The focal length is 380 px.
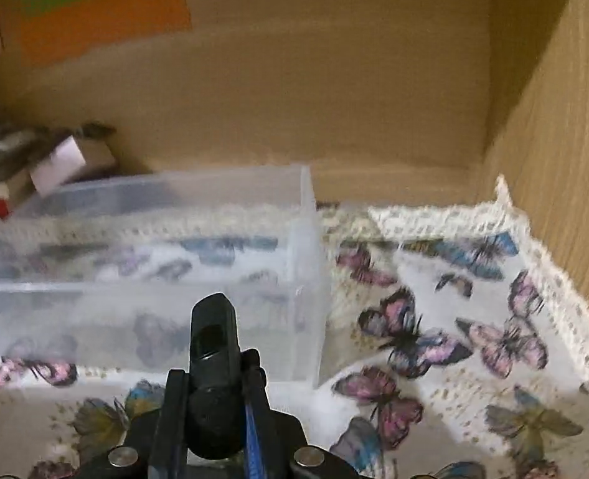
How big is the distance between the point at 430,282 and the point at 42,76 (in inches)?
18.24

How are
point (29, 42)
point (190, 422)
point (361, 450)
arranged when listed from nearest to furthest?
point (190, 422)
point (361, 450)
point (29, 42)

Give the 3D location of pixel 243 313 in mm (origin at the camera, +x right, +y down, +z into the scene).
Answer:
(-25, 36, 187)

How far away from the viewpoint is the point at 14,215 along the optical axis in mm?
271

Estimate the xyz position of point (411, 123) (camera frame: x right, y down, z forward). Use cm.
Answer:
(13.1, -12.7, 39.7)

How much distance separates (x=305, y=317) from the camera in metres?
0.19

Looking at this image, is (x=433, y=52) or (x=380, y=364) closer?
(x=380, y=364)

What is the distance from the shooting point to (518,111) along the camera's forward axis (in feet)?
1.03

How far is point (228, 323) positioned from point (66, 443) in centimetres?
14.3

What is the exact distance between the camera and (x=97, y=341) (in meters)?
0.20

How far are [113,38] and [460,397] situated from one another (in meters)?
0.45

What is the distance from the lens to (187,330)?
0.642 feet

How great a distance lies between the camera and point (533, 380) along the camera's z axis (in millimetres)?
212

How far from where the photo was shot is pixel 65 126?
1.280 feet

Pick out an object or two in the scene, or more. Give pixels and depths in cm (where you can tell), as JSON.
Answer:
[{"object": "bin", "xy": [146, 282]}, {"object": "cloth", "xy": [501, 375], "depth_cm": 21.8}, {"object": "black car key fob", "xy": [215, 369], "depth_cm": 11.0}]

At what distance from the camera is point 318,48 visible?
0.36 m

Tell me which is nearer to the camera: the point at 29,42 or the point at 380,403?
the point at 380,403

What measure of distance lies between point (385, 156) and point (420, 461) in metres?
0.32
